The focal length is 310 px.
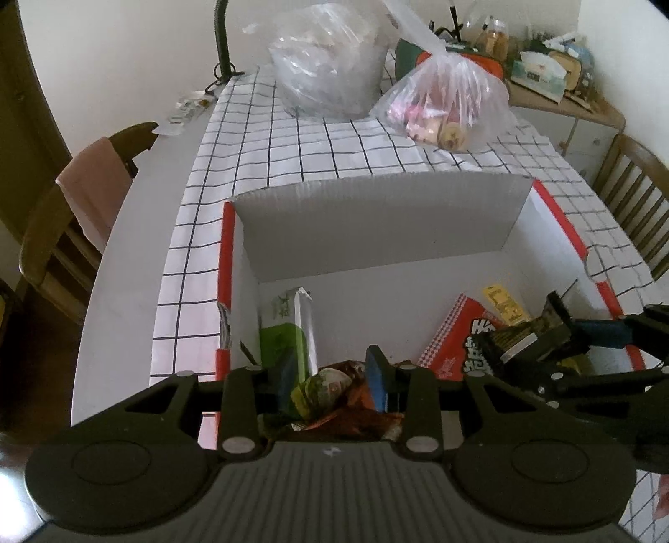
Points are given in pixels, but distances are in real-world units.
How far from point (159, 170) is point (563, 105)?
40.93 inches

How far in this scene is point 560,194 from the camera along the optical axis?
397 mm

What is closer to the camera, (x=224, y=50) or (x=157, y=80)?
(x=224, y=50)

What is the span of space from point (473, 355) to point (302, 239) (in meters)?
0.174

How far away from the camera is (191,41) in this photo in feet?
1.979

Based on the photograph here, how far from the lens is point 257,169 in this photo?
42.5cm

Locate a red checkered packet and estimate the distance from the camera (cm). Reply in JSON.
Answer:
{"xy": [459, 330], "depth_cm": 25.1}

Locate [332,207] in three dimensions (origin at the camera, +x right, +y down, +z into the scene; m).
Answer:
(0.001, -0.057, 0.250)

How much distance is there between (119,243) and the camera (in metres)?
0.359

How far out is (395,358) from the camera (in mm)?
262

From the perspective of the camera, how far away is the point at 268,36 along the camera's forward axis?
17.16 inches

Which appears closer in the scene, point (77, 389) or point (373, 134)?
point (77, 389)

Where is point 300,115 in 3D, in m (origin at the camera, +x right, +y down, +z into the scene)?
(-0.056, -0.299, 0.519)

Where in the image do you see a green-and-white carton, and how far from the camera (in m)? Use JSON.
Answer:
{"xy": [289, 330], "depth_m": 0.238}

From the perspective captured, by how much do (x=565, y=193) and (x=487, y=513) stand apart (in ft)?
1.783

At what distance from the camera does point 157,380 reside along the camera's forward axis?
250 millimetres

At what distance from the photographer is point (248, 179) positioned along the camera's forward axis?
41.1 cm

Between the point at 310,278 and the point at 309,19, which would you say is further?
the point at 309,19

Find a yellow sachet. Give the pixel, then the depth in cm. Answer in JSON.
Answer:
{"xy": [504, 298], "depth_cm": 23.5}

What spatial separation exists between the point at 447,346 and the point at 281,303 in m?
0.144

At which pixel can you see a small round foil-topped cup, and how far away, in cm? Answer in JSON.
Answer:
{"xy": [323, 387], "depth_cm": 19.6}
